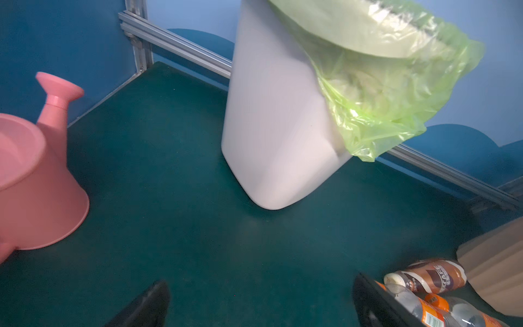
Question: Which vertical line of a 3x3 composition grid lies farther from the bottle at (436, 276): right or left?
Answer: Left

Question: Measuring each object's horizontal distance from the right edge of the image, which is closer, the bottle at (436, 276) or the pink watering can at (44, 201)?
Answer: The bottle

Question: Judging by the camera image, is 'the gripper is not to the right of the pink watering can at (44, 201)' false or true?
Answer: False

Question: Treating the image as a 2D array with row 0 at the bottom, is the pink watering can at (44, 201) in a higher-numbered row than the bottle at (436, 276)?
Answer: Yes

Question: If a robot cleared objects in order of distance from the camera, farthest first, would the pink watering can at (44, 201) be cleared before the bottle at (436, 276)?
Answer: No

